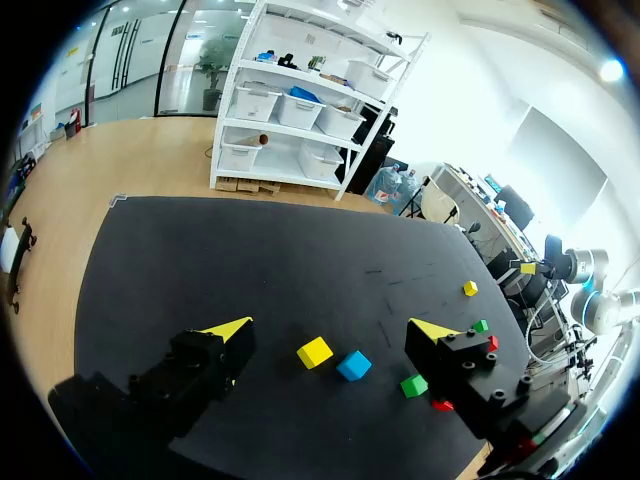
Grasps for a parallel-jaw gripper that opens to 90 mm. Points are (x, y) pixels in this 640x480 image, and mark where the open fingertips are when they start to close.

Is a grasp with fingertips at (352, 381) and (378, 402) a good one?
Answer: No

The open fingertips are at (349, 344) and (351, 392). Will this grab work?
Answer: Yes

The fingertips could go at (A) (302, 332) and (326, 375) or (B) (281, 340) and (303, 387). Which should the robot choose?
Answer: A

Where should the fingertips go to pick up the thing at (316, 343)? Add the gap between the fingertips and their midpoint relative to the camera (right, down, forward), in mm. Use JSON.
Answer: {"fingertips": [[294, 334], [330, 373]], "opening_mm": 71, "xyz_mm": [-23, 145, 251]}

